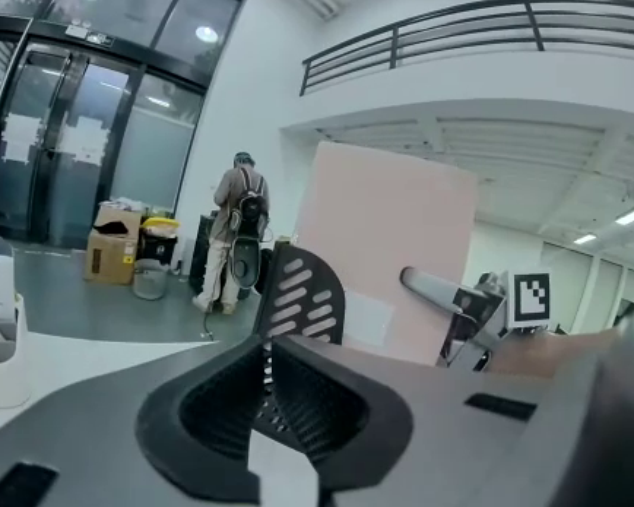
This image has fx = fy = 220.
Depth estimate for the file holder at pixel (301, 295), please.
0.3 m
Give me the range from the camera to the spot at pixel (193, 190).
2.4 m
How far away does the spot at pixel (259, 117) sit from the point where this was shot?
2.7 m
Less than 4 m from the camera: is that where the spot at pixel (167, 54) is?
yes
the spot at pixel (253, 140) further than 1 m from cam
yes
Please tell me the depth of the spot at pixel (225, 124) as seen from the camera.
2.4 m
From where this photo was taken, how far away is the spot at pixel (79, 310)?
1.1 m
